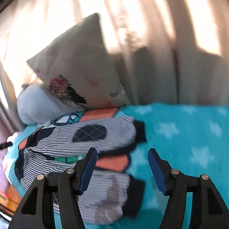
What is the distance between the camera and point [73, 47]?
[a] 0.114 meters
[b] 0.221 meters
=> b
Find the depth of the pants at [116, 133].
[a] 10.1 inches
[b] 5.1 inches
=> a
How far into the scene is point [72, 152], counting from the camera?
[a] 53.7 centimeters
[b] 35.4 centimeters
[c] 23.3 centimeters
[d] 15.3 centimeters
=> c
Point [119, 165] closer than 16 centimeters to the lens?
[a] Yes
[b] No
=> b
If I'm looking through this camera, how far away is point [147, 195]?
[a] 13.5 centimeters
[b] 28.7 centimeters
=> a
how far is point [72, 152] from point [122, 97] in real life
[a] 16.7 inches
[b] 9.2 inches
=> b
